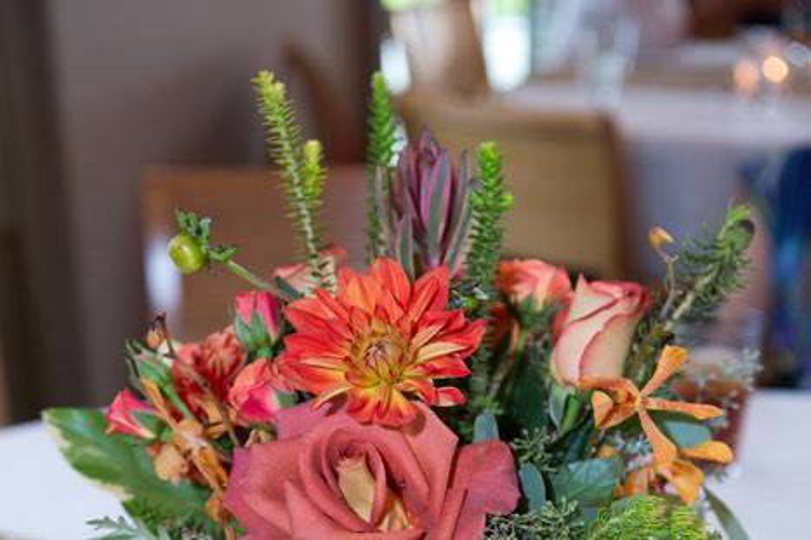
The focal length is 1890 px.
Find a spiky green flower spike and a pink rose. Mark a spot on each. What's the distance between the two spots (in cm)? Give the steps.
Spiky green flower spike: at (296, 172), depth ≈ 93.9 cm
Pink rose: at (598, 330), depth ≈ 92.5 cm
Gap across the image ≈ 16.8 cm
Depth gap = 93.9 - 92.5 = 1.4 cm
Distance = √(gap across the image² + depth gap²) = √(16.8² + 1.4²) = 16.9 cm
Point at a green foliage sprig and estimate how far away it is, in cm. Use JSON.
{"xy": [485, 256], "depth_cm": 92.7}
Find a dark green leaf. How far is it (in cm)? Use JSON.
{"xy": [120, 464], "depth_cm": 103.6}
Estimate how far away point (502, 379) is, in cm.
98.4
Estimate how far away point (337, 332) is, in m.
0.87
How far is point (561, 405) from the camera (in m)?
0.94
